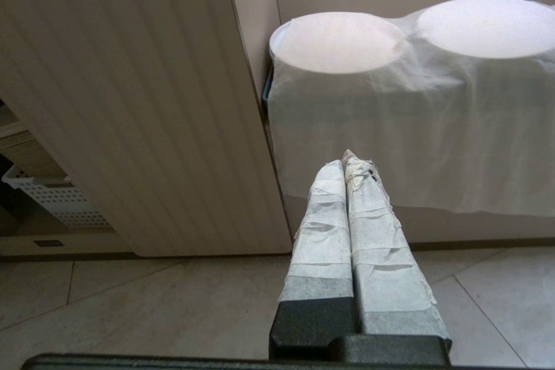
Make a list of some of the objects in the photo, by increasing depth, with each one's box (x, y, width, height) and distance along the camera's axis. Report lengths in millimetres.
white round container: [270, 12, 135, 63]; 581 mm
white plastic basket: [2, 166, 107, 62]; 805 mm

